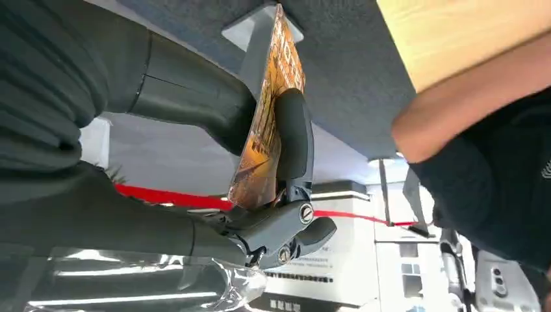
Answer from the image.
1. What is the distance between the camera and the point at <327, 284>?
5228 mm
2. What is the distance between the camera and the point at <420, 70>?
415 mm
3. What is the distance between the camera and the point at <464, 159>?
570 mm
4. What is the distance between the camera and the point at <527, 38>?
349 mm
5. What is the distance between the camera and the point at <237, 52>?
1565 mm
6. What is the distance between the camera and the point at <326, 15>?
1289 mm
